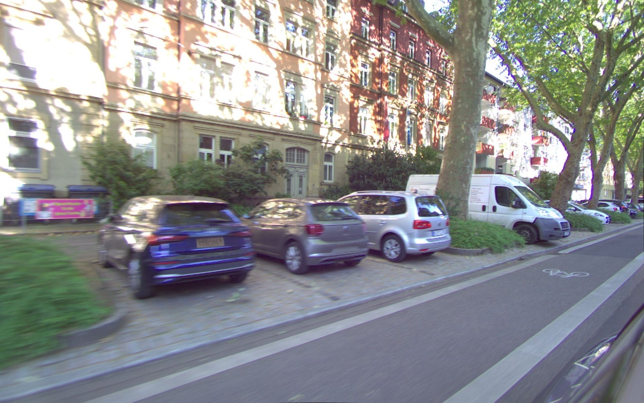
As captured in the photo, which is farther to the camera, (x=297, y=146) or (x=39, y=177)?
(x=297, y=146)

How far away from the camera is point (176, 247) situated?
4.46 metres

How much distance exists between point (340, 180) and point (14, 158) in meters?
16.5

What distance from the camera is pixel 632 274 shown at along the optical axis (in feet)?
22.4

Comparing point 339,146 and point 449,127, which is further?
point 339,146

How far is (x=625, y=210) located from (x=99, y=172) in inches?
1303

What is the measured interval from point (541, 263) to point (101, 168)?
1331cm

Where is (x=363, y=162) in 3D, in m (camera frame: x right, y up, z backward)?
(3.00, 2.21, -21.89)

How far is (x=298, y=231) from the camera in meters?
6.36

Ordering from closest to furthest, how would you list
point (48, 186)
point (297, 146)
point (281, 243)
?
point (281, 243) → point (48, 186) → point (297, 146)

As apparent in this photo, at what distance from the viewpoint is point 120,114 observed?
14.2 metres

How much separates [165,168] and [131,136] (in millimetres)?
1916

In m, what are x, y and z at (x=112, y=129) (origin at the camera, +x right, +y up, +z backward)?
(-8.68, 2.77, -14.07)

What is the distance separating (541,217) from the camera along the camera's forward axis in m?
11.2

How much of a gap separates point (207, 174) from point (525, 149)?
45310mm

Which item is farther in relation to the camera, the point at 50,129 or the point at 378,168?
the point at 378,168

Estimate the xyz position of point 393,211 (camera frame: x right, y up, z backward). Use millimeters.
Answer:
(1818, -323, -7963)

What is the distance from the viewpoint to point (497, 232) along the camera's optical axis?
9612 millimetres

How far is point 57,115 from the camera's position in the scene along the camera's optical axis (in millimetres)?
12960

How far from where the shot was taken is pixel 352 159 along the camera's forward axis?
75.5 ft

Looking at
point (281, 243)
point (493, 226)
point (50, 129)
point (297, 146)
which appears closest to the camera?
point (281, 243)

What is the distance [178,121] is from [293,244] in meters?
11.9

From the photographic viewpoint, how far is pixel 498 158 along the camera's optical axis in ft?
128
